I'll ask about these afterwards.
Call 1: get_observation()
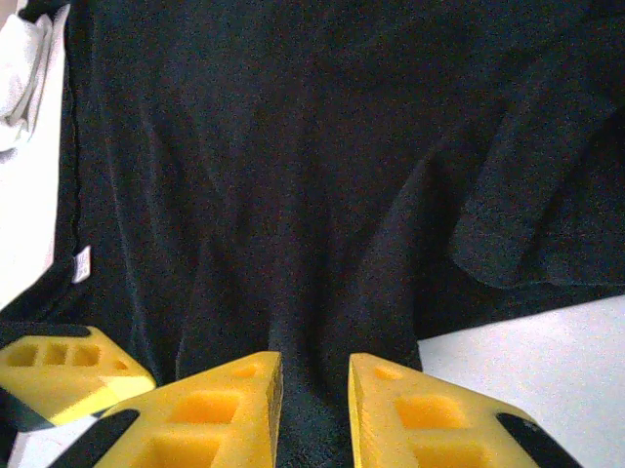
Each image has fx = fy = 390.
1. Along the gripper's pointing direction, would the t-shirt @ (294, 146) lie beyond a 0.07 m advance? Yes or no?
yes
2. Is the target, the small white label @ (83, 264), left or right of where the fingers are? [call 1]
left
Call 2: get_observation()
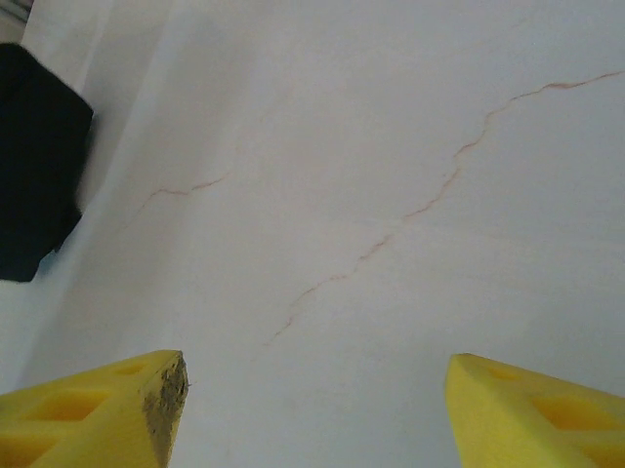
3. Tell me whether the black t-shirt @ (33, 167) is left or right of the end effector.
left
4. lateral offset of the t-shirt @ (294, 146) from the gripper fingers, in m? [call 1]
left by 0.011
